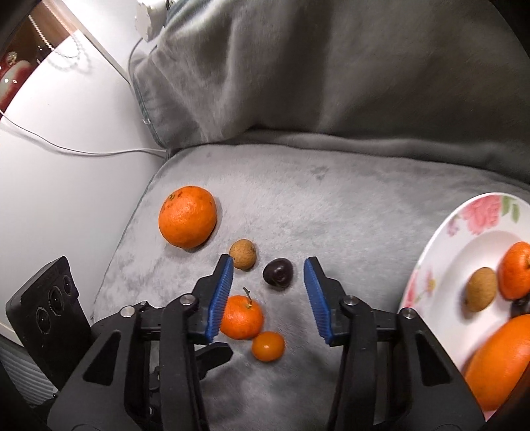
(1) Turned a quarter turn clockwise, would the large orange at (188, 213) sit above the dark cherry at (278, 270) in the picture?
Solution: yes
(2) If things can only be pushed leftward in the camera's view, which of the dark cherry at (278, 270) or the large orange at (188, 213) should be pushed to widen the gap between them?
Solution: the large orange
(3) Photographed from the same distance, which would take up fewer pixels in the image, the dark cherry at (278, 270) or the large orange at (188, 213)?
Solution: the dark cherry
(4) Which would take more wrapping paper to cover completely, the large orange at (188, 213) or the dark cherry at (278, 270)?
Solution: the large orange
